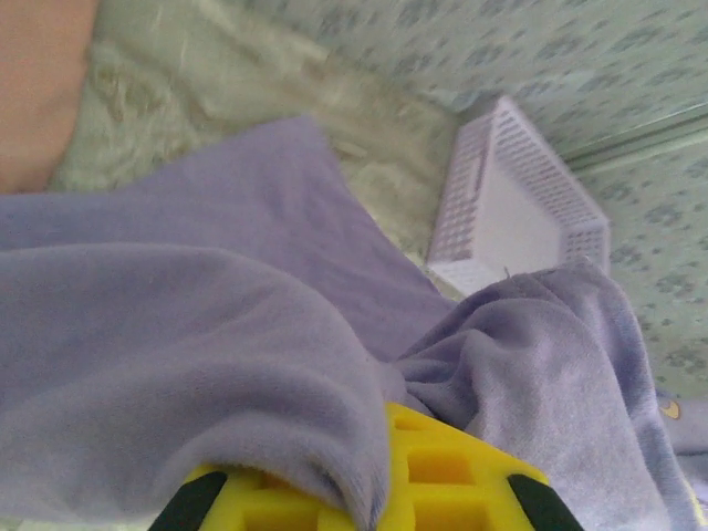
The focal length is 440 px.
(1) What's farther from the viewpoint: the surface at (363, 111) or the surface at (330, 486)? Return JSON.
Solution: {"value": "surface at (363, 111)"}
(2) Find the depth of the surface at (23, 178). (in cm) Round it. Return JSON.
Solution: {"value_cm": 30}
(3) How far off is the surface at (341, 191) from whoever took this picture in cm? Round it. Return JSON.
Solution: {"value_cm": 45}
